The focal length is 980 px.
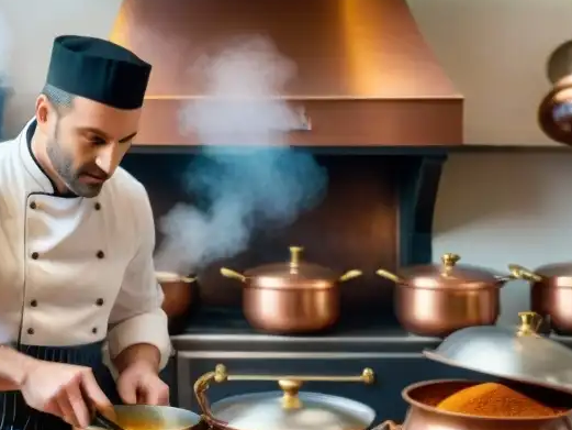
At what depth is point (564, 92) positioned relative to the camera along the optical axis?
414 cm

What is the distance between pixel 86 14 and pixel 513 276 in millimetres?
2105

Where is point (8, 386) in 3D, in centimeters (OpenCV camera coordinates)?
(-54, 33, 187)

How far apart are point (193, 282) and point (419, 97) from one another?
43.7 inches

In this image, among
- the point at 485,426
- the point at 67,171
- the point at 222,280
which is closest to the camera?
the point at 485,426

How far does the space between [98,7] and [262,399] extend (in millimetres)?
2817

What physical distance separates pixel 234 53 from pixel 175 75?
257 millimetres

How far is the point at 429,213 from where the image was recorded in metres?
4.15

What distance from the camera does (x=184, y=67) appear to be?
3719 mm

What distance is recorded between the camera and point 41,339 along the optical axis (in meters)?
2.29

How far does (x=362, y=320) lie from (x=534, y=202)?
97 centimetres

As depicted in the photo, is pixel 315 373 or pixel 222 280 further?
pixel 222 280

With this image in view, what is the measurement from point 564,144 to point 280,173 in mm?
1173

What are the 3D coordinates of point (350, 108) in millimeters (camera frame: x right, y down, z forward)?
(236, -393, 3669)

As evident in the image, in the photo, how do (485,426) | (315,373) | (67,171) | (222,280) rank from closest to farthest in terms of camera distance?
(485,426)
(67,171)
(315,373)
(222,280)

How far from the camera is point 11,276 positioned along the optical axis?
2.27 m

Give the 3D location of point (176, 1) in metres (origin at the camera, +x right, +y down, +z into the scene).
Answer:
(-0.44, -0.86, 3.93)

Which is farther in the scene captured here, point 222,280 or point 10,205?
point 222,280

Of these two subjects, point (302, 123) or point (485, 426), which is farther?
point (302, 123)

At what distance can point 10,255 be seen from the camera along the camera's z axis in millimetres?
2266

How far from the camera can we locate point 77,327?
2328 mm

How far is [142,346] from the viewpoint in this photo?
236 cm

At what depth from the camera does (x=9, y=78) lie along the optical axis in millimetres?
4198
